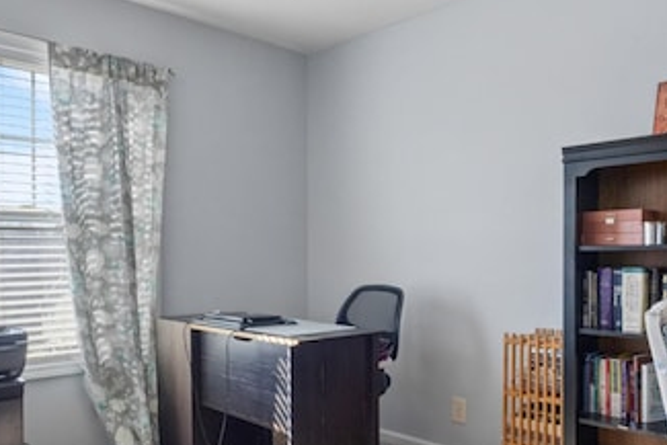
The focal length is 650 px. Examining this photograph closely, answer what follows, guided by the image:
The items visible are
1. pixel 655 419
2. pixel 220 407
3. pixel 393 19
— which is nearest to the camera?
pixel 655 419

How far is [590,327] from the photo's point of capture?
2706 millimetres

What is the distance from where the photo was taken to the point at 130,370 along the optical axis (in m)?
3.25

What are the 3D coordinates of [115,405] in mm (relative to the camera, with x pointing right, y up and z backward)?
(-1117, -940, -3198)

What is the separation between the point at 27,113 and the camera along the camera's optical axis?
319 centimetres

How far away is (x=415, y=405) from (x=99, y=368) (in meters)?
1.77

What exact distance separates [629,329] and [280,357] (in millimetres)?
1402

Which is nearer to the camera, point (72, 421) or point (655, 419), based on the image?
point (655, 419)

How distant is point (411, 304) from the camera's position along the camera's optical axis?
375 centimetres

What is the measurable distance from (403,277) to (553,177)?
105 cm

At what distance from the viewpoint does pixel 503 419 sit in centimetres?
294

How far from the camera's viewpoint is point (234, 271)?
3.94m

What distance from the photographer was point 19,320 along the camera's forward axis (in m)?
3.06

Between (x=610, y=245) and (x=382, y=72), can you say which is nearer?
(x=610, y=245)

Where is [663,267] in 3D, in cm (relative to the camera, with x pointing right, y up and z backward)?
(137, -20, -276)

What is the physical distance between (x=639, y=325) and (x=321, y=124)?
2417 mm

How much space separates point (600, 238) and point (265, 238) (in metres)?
2.08

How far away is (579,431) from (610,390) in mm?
217

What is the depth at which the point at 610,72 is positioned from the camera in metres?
3.01

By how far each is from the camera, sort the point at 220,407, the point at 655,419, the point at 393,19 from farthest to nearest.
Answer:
1. the point at 393,19
2. the point at 220,407
3. the point at 655,419

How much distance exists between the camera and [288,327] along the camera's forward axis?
2.98 m

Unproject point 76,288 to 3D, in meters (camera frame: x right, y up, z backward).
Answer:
(-1.28, -0.33, -3.14)
